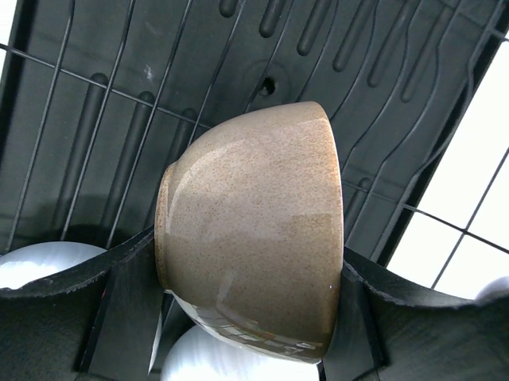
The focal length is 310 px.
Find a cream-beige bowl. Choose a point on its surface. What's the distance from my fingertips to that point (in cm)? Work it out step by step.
Where the fingertips would meet: pixel (241, 229), depth ≈ 14.9 cm
Cream-beige bowl: pixel (250, 212), depth ≈ 9.7 cm
Forward = object depth - fingertip depth = 9.7 - 14.9 = -5.2 cm
Right of the fingertips ≈ 0.5 cm
Down from the fingertips ≈ -1.2 cm
Total distance = √(forward² + right² + down²) = √((-5.2)² + 0.5² + (-1.2)²) = 5.4 cm
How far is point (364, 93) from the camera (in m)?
0.237
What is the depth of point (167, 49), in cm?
20.2
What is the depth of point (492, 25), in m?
0.238
